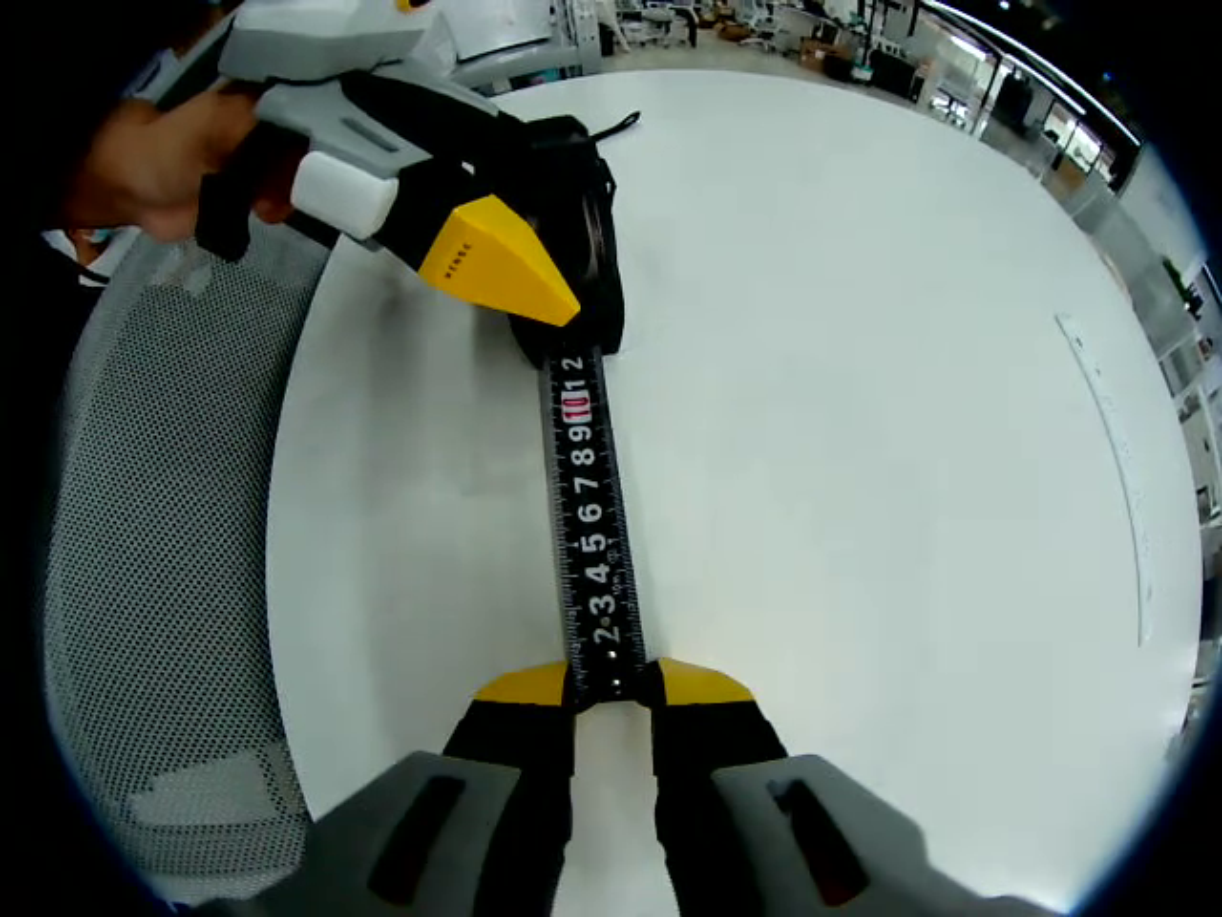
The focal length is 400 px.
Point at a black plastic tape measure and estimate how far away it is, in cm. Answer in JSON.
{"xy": [600, 610], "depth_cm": 11.6}
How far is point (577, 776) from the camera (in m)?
0.113
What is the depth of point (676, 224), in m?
0.189
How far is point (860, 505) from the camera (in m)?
0.136
